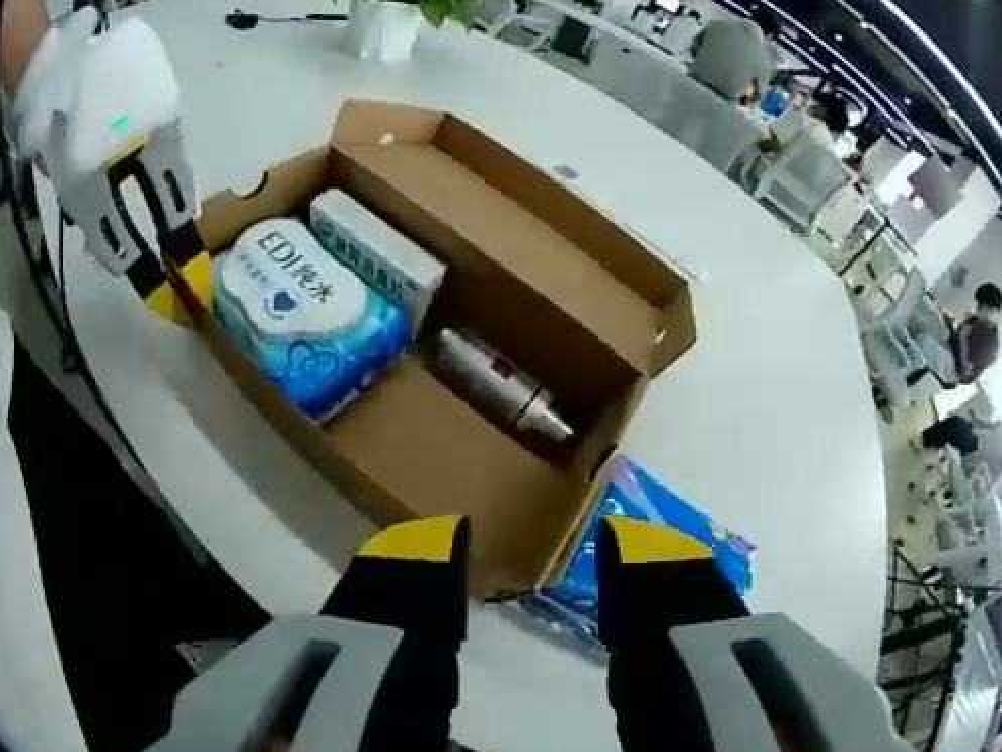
Prompt: Would it be incorrect to say the blue plastic tissue pack at column 568, row 603 sits farther from the lens than the bottle at column 487, row 376?
A: no
B: yes
Response: B

Prompt: Applying a synthetic depth-of-field filter focused right near the lens, which would lose more detail, the blue plastic tissue pack at column 568, row 603 or the bottle at column 487, row 376?
A: the bottle
B: the blue plastic tissue pack
Response: A

Prompt: Splitting the image with a vertical line between the soft blue tissue pack at column 319, row 331 and the bottle at column 487, row 376, is the bottle at column 487, row 376 in the right or left part?
A: left
B: right
Response: B

Prompt: With the camera looking straight north, which compass direction, west or east, leads from the bottle at column 487, row 376 toward the soft blue tissue pack at column 319, row 331?
A: west
B: east
Response: A

